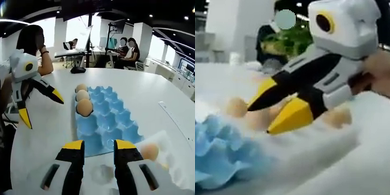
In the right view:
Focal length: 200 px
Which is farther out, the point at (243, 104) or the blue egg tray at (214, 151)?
The point at (243, 104) is the farther one.

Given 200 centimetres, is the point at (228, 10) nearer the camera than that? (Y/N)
N

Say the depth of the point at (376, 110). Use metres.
Around 0.837 metres.

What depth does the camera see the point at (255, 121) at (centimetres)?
The point at (255, 121) sits about 27.0 centimetres away.

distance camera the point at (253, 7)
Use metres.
It's roughly 3.206 metres from the lens.

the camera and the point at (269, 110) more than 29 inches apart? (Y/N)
N

